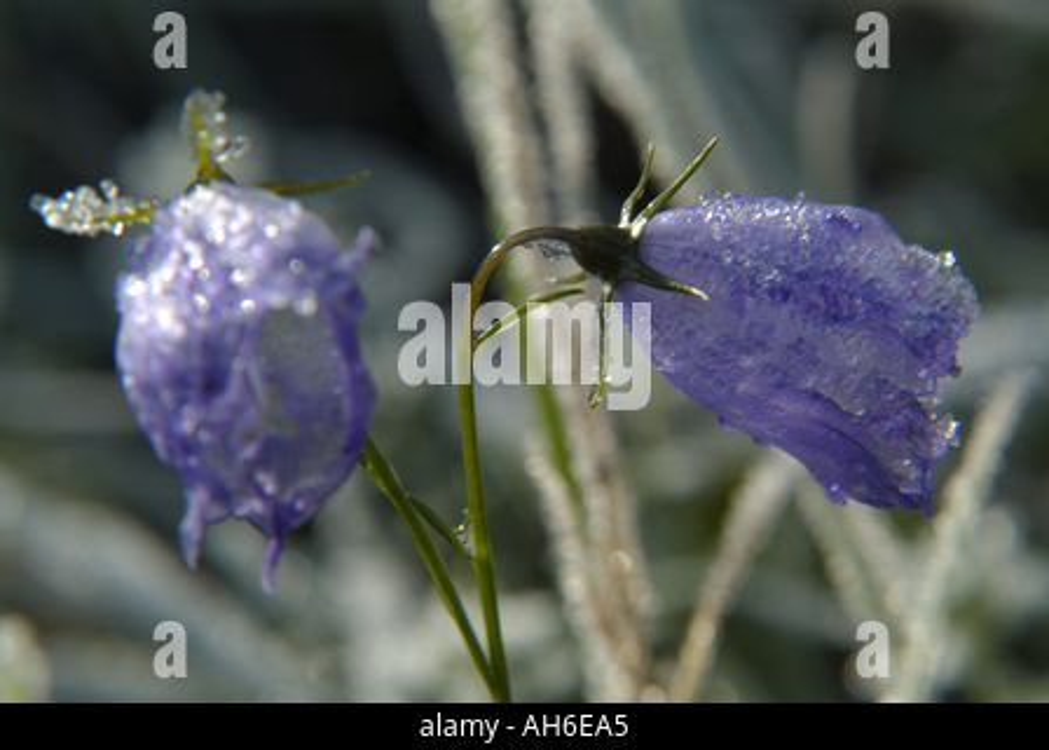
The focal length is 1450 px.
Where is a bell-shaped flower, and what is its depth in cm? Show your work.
Location: (790, 329)
Edges: (528, 230), (954, 423)
Apparent size = √((954 - 528)² + (423 - 230)²) = 468 px
Actual size ≈ 2.2 cm
Distance from the camera = focal length × actual size / apparent size = 1450 × 2.2 / 468 = 6.8 cm
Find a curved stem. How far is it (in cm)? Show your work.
Location: (476, 453)
Edges: (495, 247), (495, 697)
Apparent size = 697 - 247 = 450 px
Actual size ≈ 2.2 cm
Distance from the camera = focal length × actual size / apparent size = 1450 × 2.2 / 450 = 7.1 cm
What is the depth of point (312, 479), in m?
0.06
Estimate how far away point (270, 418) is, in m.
0.06
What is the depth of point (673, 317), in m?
0.07
